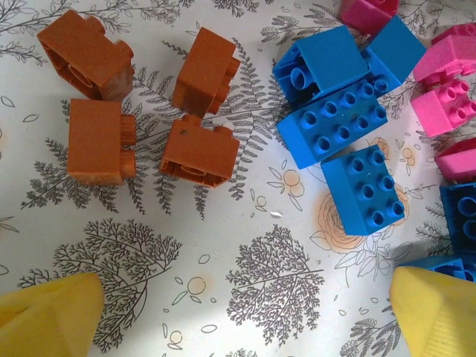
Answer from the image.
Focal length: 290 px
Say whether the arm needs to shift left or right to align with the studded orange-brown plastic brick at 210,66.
left

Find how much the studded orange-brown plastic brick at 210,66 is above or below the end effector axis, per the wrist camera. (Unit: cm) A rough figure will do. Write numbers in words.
up by six centimetres

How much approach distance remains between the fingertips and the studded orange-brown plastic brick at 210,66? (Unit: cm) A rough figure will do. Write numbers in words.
eight centimetres

